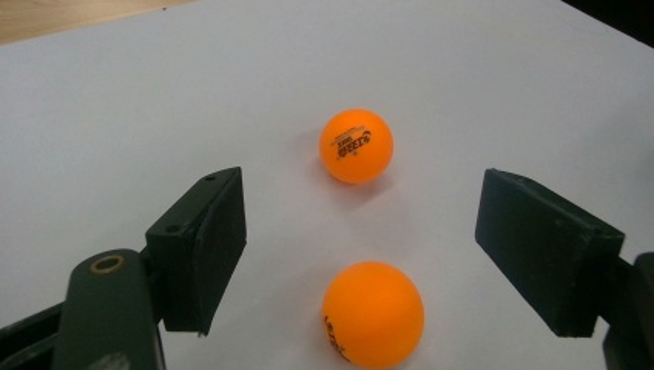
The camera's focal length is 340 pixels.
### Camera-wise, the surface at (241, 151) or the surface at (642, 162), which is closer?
the surface at (241, 151)

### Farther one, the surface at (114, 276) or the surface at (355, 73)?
the surface at (355, 73)

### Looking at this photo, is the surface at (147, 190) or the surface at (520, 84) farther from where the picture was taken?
the surface at (520, 84)

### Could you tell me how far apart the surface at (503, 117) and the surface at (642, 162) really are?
10.4 centimeters

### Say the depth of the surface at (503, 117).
24.9 centimeters

